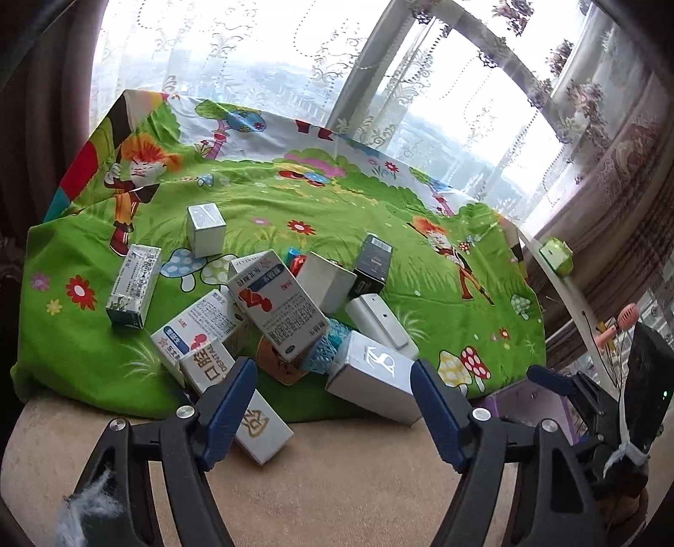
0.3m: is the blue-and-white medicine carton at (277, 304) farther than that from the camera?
no
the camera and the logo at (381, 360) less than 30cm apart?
yes
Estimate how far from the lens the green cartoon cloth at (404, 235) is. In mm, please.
about 476mm
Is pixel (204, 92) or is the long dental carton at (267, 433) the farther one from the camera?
pixel (204, 92)
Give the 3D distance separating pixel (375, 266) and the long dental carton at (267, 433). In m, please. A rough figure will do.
about 0.22m
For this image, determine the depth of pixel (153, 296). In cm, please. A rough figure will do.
about 20cm
